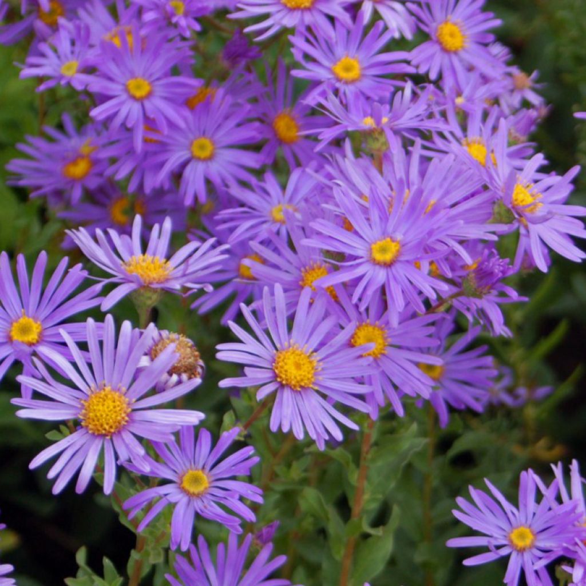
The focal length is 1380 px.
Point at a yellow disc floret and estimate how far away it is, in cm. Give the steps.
Position in the image: (105, 412)
Edge pixels: (83, 426), (125, 397)
Apparent size = √((125 − 83)² + (426 − 397)²) = 51 px
True size ≈ 1.2 cm
Distance = focal length × true size / apparent size = 1380 × 1.2 / 51 = 32.5 cm
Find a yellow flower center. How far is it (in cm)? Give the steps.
Position in the image: (184, 353)
Edge pixels: (161, 339), (200, 372)
Apparent size = √((200 − 161)² + (372 − 339)²) = 51 px
True size ≈ 1.3 cm
Distance = focal length × true size / apparent size = 1380 × 1.3 / 51 = 35.2 cm
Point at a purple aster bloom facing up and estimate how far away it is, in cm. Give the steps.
Position in the image: (105, 405)
Edge pixels: (47, 475), (170, 345)
Apparent size = √((170 − 47)² + (475 − 345)²) = 179 px
True size ≈ 4.3 cm
Distance = focal length × true size / apparent size = 1380 × 4.3 / 179 = 33.2 cm
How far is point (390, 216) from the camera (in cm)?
35.9
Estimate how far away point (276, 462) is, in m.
0.39
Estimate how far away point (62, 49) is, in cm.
44.3
